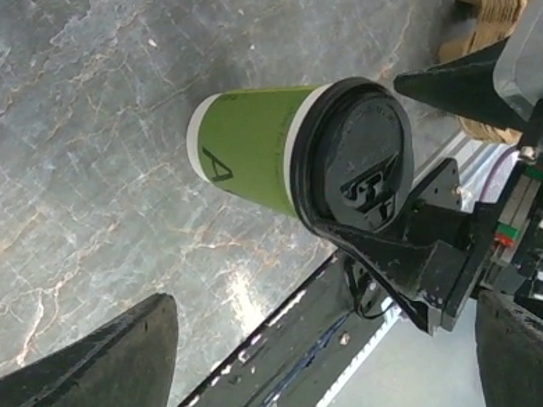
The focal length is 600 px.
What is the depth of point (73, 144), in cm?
32.0
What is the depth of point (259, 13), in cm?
40.5
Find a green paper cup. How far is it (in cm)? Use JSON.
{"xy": [302, 147], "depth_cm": 30.0}
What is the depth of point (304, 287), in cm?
50.6
